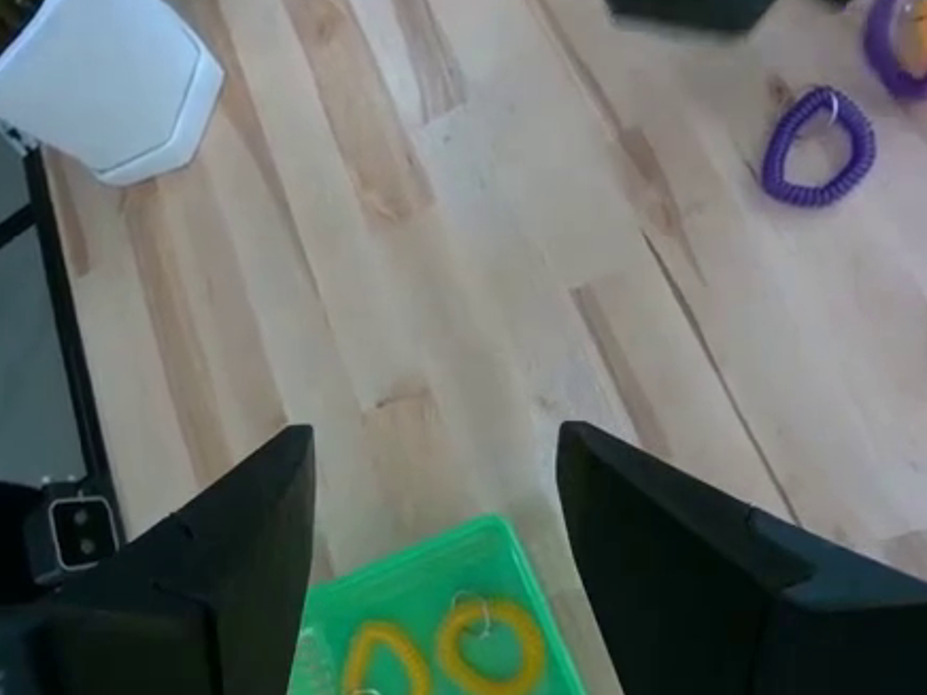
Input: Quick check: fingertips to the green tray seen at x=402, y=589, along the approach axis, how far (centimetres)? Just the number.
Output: 19.6
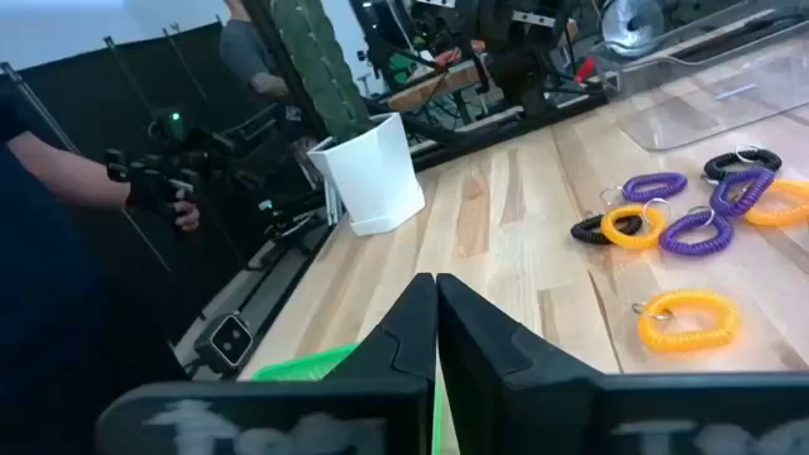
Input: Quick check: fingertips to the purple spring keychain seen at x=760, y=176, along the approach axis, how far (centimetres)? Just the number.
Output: 21.5
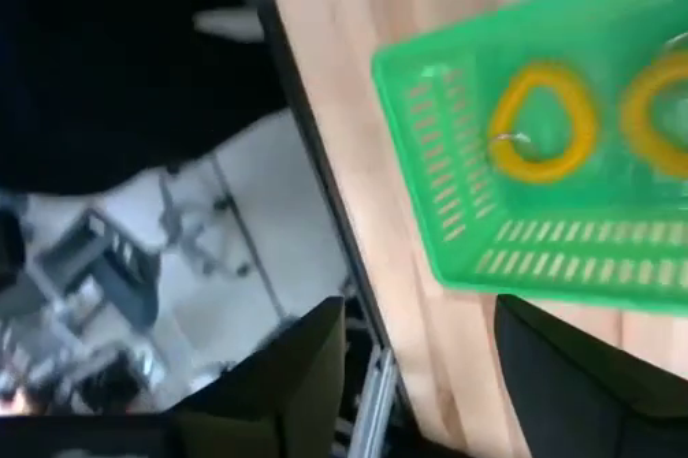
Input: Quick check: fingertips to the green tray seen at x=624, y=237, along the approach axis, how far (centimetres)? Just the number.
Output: 8.4
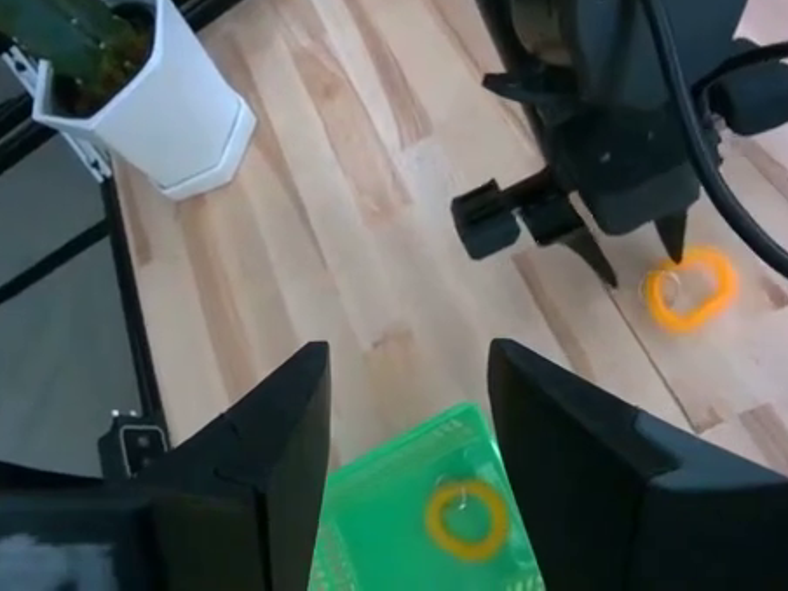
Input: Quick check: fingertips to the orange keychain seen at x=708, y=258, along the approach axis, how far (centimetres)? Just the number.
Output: 24.6
